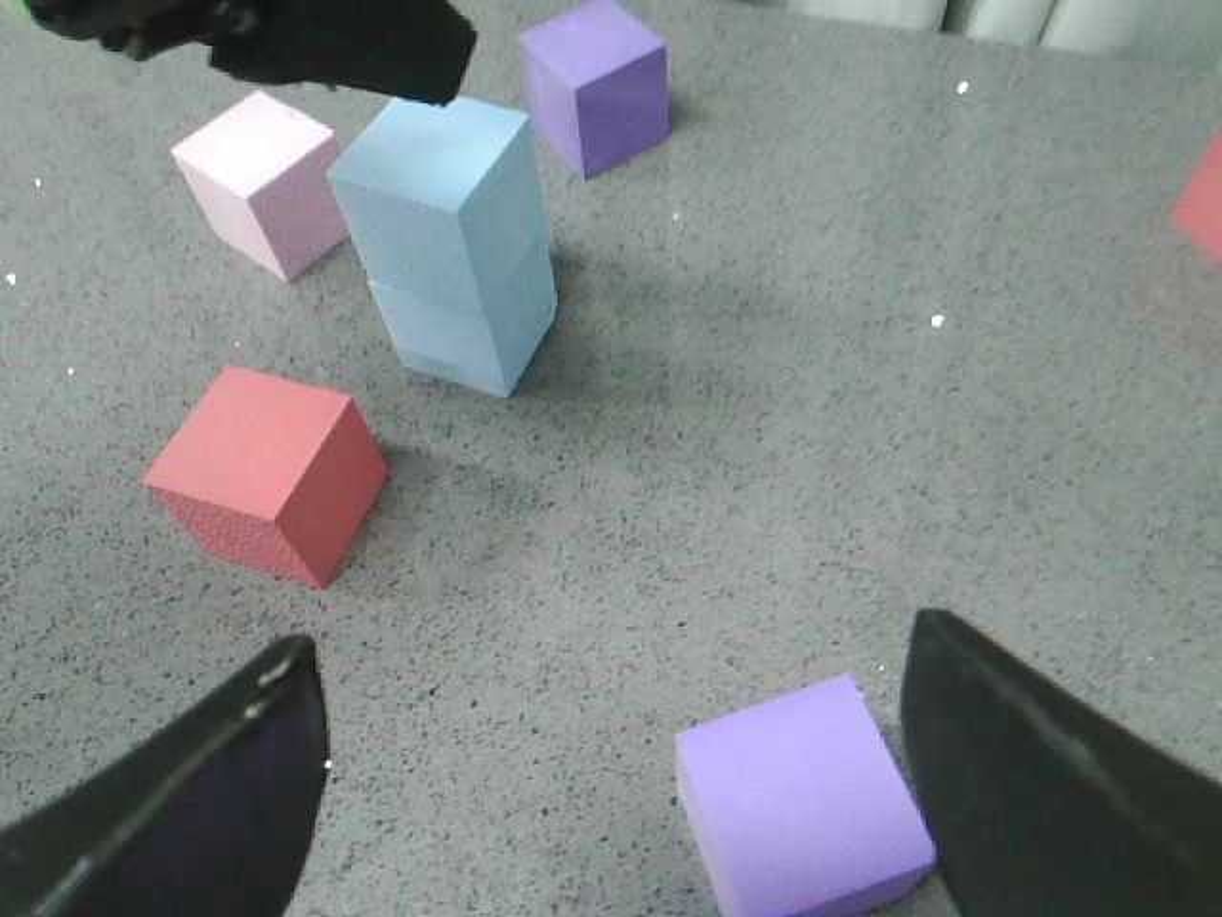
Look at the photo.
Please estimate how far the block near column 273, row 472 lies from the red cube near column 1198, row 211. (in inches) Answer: 18.0 in
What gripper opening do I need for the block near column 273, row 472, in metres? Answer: 0.082 m
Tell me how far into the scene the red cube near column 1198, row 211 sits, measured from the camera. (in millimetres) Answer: 475 mm
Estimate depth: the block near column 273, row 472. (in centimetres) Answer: 36.8 cm
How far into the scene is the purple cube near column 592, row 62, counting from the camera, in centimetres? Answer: 50.1 cm
